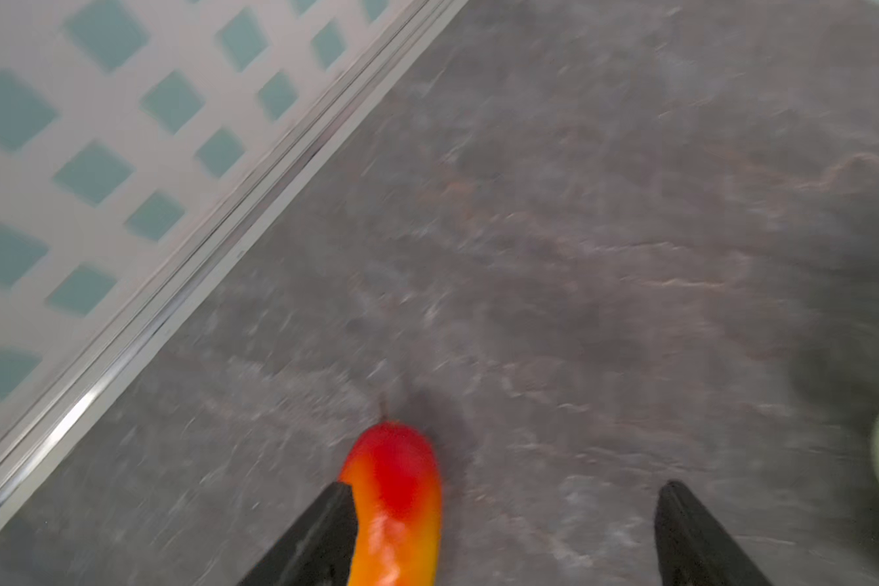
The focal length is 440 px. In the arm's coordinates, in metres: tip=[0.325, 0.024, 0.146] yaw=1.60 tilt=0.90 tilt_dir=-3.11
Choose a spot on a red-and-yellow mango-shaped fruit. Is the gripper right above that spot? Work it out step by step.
Red-and-yellow mango-shaped fruit: pixel (393, 533)
Going straight down, the gripper lands at: (499, 491)
Error right in the picture: about -0.042 m
Error up in the picture: about -0.012 m
Picture right, in the arm's axes = (cos(yaw), sin(yaw)) = (cos(1.60), sin(1.60)) = (-0.029, 1.000)
Picture up, in the arm's axes = (-sin(yaw), cos(yaw)) = (-1.000, -0.029)
Move = error right * picture right + error up * picture up = -0.042 * (-0.029, 1.000) + (-0.012) * (-1.000, -0.029) = (0.013, -0.042) m
Goal = tip + move = (0.325, 0.024) + (0.013, -0.042) = (0.338, -0.018) m
Length of the move = sqrt(0.013^2 + (-0.042)^2) = 0.044 m
Lined up (within 0.02 m)? 0.044 >= 0.02, so no
